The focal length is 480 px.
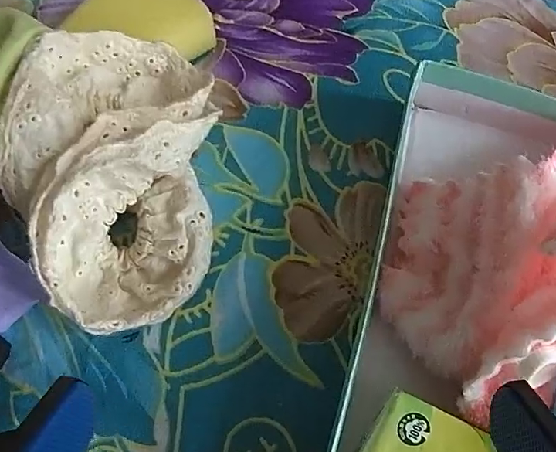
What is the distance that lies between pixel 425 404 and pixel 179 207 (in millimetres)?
112

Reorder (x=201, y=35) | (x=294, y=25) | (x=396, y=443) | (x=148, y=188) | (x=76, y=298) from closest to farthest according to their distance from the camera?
(x=396, y=443), (x=76, y=298), (x=148, y=188), (x=201, y=35), (x=294, y=25)

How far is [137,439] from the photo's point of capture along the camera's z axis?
0.161 m

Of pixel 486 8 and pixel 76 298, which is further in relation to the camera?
pixel 486 8

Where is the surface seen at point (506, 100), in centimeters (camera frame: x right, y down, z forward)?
(10.5, -5.9, 19.7)

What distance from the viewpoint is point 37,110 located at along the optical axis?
14.8cm

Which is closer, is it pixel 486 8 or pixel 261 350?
pixel 261 350

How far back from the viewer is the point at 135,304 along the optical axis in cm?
17.0

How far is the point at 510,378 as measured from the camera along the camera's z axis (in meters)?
0.129

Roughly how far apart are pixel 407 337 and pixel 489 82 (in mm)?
119

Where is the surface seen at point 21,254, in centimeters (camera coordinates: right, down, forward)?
(-11.3, 1.2, 18.8)

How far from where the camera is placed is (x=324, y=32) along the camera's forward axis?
0.791 ft

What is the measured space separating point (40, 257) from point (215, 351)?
0.073m

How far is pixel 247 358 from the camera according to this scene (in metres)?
0.173

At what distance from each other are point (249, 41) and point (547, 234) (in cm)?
17.6

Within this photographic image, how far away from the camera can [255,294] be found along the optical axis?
18.3 cm

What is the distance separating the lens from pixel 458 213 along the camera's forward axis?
7.02 inches

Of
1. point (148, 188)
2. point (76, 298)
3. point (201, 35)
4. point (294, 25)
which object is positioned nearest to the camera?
point (76, 298)

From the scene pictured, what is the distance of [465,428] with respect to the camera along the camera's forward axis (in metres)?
0.137

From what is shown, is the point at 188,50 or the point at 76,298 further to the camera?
the point at 188,50

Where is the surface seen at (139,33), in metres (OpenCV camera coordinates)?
(-0.065, -0.091, 0.204)

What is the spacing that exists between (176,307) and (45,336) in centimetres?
5.8
